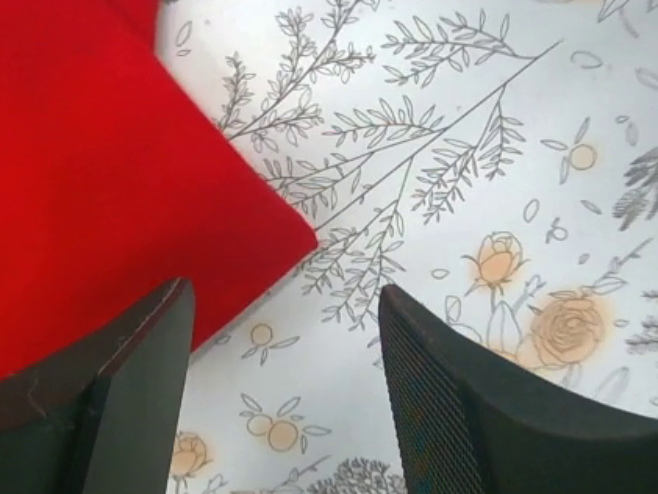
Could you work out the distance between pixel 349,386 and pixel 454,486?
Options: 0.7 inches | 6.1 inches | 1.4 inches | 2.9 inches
6.1 inches

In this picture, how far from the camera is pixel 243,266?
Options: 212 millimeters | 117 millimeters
212 millimeters

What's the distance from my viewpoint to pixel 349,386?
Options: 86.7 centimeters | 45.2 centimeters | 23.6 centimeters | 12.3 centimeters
23.6 centimeters

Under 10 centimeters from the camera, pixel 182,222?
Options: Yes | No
No

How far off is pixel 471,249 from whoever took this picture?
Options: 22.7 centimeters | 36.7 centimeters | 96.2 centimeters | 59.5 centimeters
22.7 centimeters

